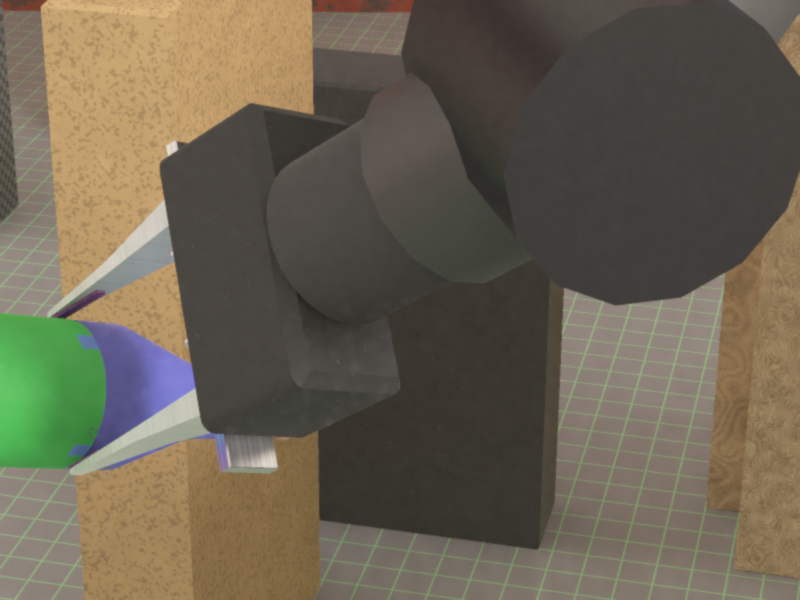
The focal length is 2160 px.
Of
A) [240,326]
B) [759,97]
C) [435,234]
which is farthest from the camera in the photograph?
[240,326]

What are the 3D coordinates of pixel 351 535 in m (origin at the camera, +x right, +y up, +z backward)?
(-0.055, -0.268, -2.461)

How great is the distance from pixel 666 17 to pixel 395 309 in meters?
0.174

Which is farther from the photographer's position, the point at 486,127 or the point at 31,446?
the point at 31,446

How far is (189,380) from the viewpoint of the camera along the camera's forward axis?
887 mm

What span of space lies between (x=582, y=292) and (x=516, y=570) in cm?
178.6

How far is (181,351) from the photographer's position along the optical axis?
1.783m

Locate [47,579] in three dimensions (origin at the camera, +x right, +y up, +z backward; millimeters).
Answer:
(-388, -308, -2379)

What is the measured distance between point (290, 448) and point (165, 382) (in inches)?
51.37

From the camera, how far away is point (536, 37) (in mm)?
620

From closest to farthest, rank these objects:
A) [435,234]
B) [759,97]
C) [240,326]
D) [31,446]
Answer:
[759,97] < [435,234] < [240,326] < [31,446]

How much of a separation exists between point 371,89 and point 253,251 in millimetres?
1497

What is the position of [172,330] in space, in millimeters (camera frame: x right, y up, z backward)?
(-187, -25, -1776)

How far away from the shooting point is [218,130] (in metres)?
0.766

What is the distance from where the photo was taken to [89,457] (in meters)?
0.842

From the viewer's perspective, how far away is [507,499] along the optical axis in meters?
2.411

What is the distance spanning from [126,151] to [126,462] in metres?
0.868

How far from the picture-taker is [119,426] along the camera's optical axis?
0.851 m

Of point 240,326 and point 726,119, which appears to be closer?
point 726,119

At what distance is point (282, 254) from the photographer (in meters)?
0.729

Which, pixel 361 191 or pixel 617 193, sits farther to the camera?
pixel 361 191

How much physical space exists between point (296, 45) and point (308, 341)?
1318 mm

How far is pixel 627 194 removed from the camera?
2.069ft
